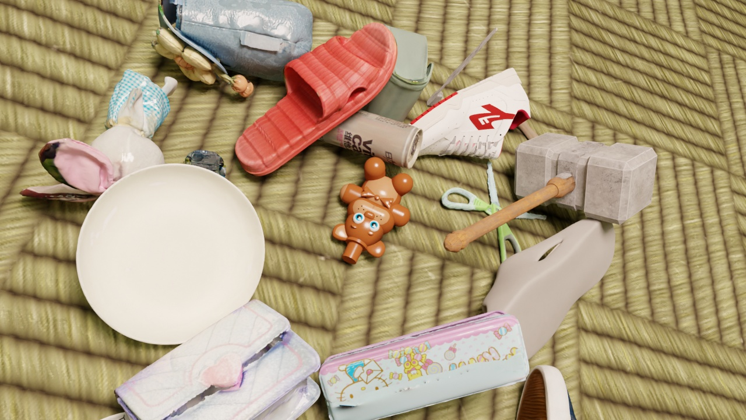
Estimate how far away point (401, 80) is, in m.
0.690
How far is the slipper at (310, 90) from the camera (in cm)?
64.1
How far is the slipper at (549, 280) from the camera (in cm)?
69.2
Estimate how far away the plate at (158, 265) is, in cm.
55.2
